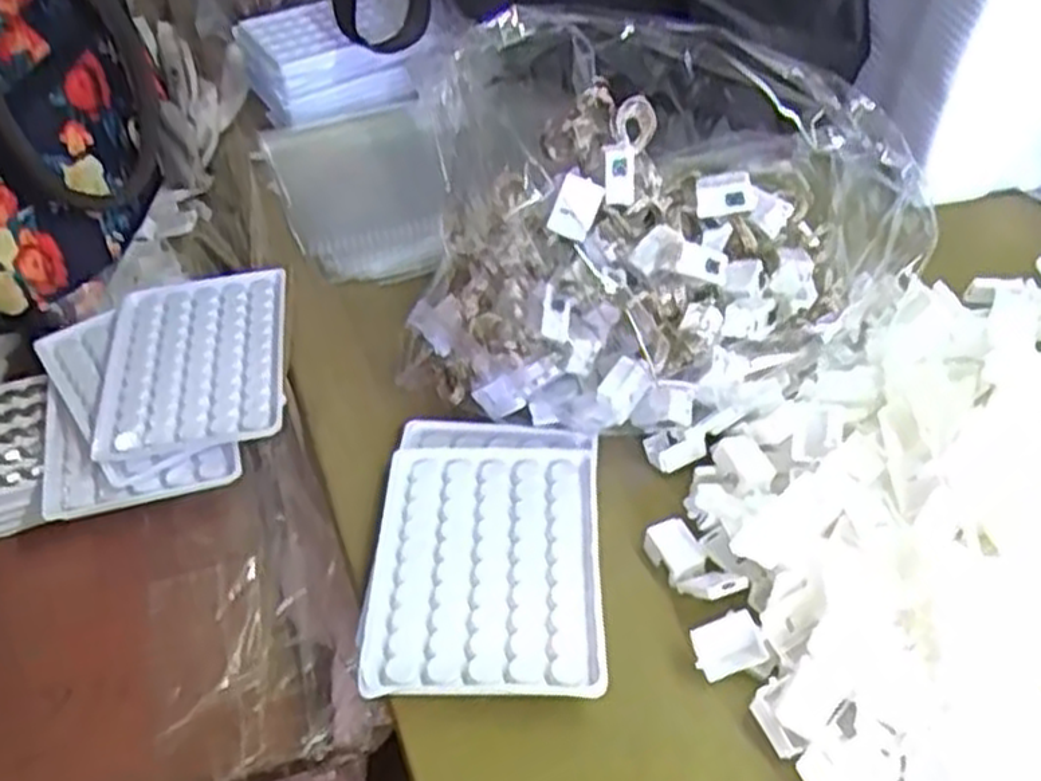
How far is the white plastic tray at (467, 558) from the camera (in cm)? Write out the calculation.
Edge pixels: (483, 423), (483, 695)
Physical span ≈ 11.8 cm
Span in pixels = 695 − 423 = 272 px
Focal length ≈ 970 px
Distance = focal length × physical span / span in pixels = 970 × 11.8 / 272 = 42.1 cm
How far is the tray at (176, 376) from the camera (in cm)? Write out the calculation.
Edge pixels: (104, 368), (283, 368)
Physical span ≈ 9.6 cm
Span in pixels = 283 − 104 = 179 px
Distance = focal length × physical span / span in pixels = 970 × 9.6 / 179 = 52.0 cm
